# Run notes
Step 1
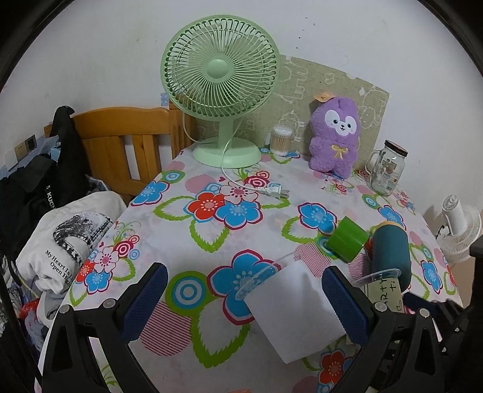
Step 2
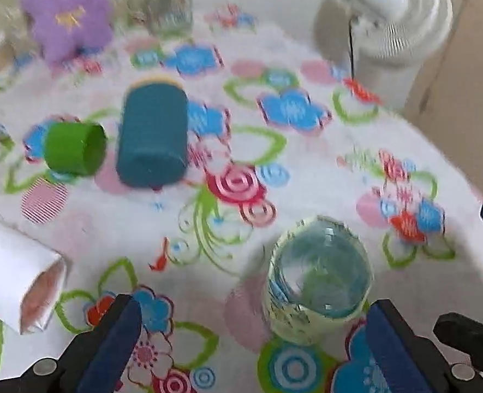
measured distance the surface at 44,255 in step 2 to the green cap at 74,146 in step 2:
11.6 cm
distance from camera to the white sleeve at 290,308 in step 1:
12.4 cm
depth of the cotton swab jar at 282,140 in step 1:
46.8 cm
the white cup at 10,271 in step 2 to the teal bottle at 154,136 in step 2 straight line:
15.9 cm
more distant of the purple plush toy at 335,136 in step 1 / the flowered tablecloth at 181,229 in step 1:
The purple plush toy
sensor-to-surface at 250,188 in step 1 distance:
34.4 cm
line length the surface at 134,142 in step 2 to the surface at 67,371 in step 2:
22.6 cm
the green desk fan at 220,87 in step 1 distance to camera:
26.7 cm
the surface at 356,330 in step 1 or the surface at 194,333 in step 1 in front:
The surface at 356,330 in step 1
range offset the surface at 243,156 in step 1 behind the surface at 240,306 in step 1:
23.8 cm
